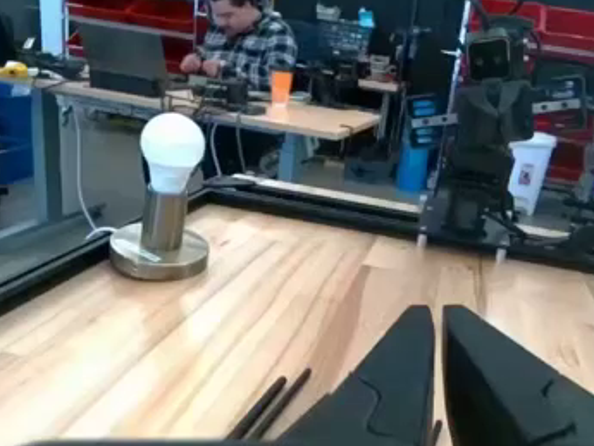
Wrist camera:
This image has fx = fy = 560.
Prompt: How much distance separates the camera from the spot at pixel (579, 111)? No need to be exact. Answer in a sentence.
Response: From the look of it, the spot at pixel (579, 111) is 54 cm from the camera.

Prompt: Taking the spot at pixel (269, 97) as the closer one, how much farther is the spot at pixel (59, 192)? No need to be exact. Answer in a sentence.
Response: The extra depth of the spot at pixel (59, 192) over the spot at pixel (269, 97) is 53 cm.

Prompt: Work out whether the spot at pixel (486, 438) or the spot at pixel (233, 55) is the more distant one. Answer in a sentence.
Response: Between the spot at pixel (233, 55) and the spot at pixel (486, 438), the one that lies farther from the camera is the spot at pixel (233, 55).

Prompt: Depth estimate for the spot at pixel (140, 197), please. No need to be exact. Answer in a sentence.
Response: The spot at pixel (140, 197) lies at roughly 324 cm from the camera.

Prompt: What's the camera's distance to the spot at pixel (236, 23)? No need to be exact. Answer in a sentence.
Response: The z-distance from the camera to the spot at pixel (236, 23) is 273 cm.

